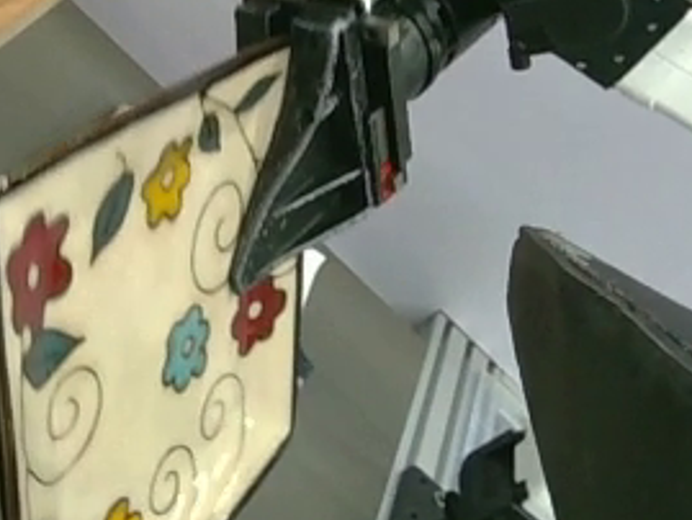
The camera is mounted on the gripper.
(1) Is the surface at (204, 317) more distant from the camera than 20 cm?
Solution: yes
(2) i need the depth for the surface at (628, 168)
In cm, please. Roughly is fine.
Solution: about 92 cm
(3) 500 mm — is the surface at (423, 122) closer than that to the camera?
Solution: no
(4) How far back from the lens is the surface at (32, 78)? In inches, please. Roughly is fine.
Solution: about 32 in
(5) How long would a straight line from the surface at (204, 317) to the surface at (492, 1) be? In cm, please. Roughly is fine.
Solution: about 21 cm
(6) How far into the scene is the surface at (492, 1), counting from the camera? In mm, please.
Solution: about 494 mm
